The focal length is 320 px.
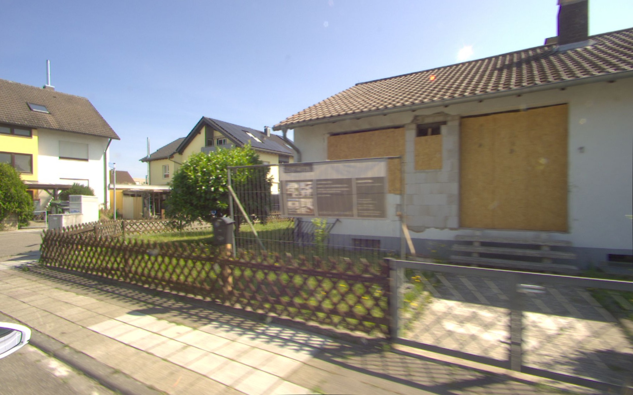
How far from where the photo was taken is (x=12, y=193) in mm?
16978

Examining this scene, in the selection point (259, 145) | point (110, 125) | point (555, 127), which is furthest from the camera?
point (259, 145)

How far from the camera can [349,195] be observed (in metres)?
5.14

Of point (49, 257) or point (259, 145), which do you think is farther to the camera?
point (259, 145)

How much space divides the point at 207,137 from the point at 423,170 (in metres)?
35.1

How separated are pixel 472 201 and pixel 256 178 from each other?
5.30 meters

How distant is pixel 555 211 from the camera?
661 centimetres

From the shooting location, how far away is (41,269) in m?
7.01

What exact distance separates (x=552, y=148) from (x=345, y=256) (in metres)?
4.78

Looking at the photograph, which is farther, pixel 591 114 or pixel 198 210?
pixel 198 210

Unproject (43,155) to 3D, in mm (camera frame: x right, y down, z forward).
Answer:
(-20356, -3409, 24076)

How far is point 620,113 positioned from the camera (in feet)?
19.3

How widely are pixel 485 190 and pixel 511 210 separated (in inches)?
26.5

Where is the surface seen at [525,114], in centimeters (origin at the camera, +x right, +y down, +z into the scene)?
(443, -181, 687)

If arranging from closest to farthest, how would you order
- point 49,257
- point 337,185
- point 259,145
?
point 337,185 → point 49,257 → point 259,145

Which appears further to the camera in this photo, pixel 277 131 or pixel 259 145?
pixel 259 145

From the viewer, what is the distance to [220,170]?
8.29m

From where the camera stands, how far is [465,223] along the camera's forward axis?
7.53 metres

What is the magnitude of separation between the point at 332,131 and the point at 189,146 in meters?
35.5

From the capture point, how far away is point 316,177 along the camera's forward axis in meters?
5.41

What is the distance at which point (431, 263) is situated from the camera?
22.1 ft

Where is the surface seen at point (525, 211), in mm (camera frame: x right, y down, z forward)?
(4428, 171, 6862)

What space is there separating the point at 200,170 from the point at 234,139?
2767 centimetres
